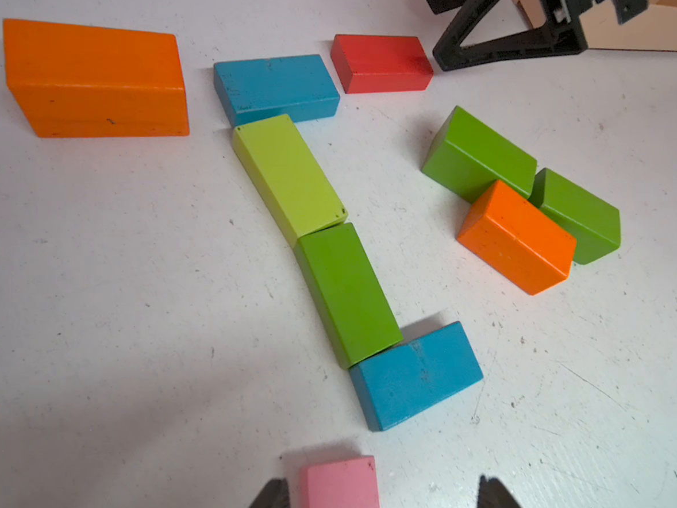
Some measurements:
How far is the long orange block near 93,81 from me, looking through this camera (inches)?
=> 5.9 inches
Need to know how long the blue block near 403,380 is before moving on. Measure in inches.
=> 2.4 inches
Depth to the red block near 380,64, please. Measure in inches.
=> 9.2 inches
